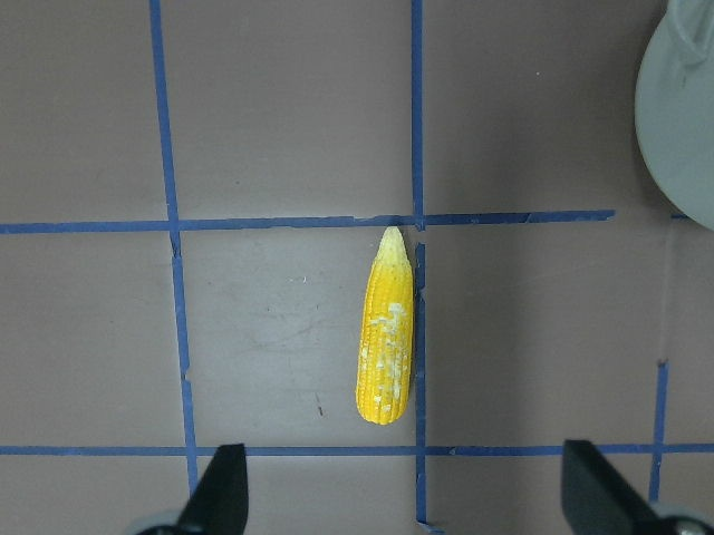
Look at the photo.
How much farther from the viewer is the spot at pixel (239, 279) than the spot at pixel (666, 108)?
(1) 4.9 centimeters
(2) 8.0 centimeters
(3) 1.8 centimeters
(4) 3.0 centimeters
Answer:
2
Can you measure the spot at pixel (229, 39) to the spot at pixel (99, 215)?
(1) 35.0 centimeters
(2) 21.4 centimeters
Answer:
2
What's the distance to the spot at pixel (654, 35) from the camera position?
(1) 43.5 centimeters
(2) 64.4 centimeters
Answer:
1
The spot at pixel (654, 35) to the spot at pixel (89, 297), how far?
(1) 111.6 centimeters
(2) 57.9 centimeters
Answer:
2
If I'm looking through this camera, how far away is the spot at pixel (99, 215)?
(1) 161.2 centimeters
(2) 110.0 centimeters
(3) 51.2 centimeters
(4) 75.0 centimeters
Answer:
3
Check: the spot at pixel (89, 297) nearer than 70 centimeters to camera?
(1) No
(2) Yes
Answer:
2
